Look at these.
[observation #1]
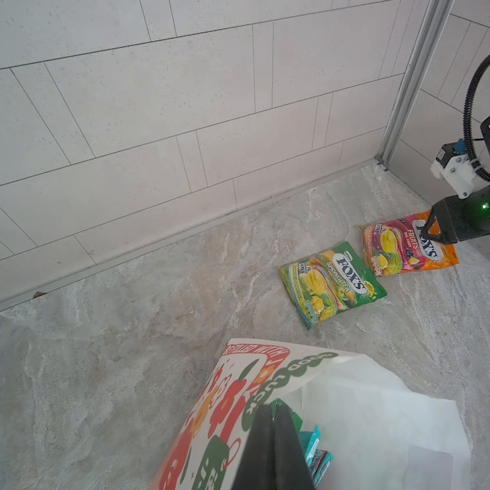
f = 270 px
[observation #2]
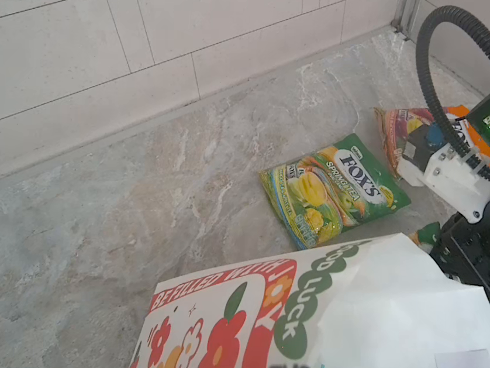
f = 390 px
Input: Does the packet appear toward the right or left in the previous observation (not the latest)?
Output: Right.
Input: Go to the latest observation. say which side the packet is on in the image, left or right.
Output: Right.
